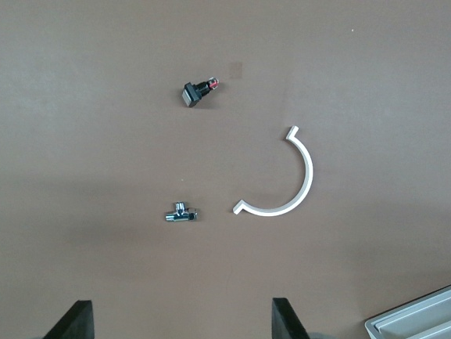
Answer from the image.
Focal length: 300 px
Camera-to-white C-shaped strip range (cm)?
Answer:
approximately 57.7 cm
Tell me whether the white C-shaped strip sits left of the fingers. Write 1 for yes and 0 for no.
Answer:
0
